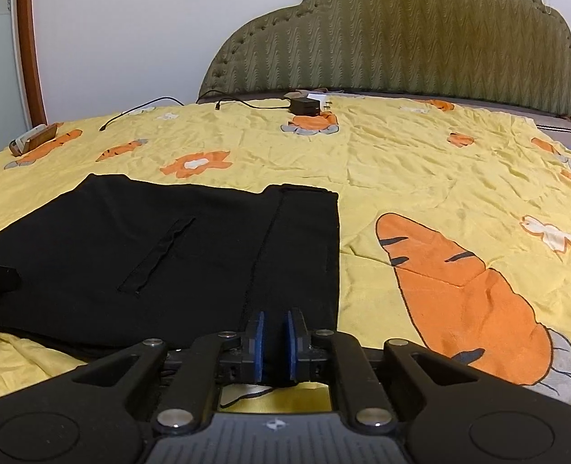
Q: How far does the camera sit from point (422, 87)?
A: 1.175 meters
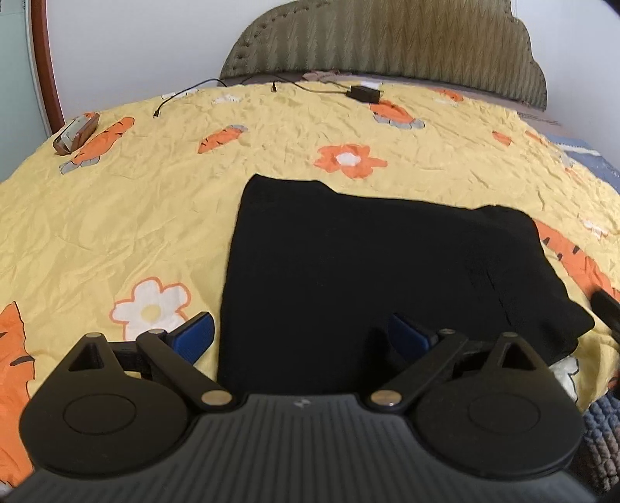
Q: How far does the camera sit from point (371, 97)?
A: 0.510 meters
